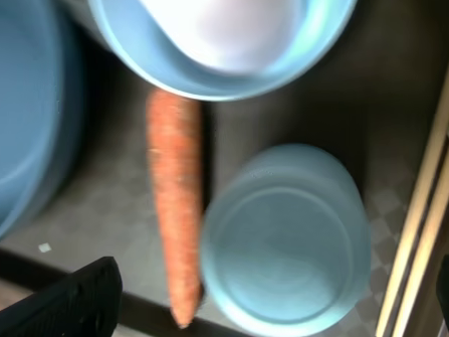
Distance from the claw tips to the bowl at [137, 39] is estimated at 126 mm.
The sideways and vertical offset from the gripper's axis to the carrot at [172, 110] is 51 mm to the left and 28 mm up.
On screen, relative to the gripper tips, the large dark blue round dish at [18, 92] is higher.
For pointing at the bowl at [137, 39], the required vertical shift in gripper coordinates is up.
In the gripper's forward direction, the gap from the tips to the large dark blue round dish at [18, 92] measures 126 mm.
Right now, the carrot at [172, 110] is 106 mm from the gripper tips.
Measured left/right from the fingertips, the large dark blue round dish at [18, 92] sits 156 mm to the left.
